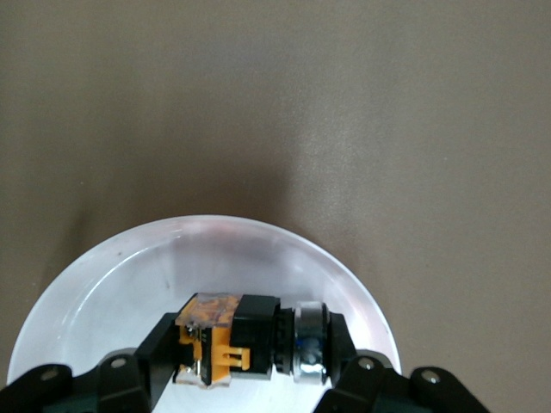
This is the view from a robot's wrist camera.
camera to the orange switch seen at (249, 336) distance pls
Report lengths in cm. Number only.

13.5

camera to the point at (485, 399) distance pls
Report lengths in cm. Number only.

18.9

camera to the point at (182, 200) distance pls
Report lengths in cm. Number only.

16.4

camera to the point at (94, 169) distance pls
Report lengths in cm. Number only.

16.0

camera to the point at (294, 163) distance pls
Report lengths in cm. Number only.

16.5

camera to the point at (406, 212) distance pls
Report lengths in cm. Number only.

17.2

